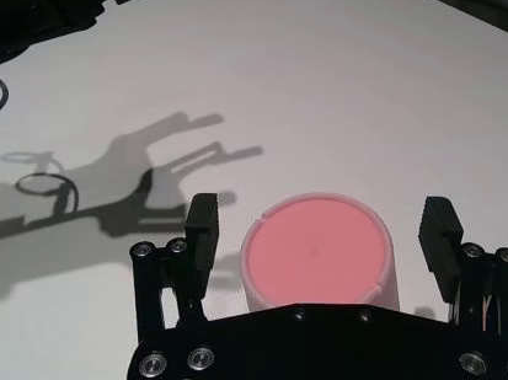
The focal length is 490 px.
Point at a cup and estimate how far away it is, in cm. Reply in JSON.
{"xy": [317, 256], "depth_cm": 16.3}
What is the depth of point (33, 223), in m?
0.31
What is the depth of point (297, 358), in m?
0.10
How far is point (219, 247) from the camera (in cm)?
27.4
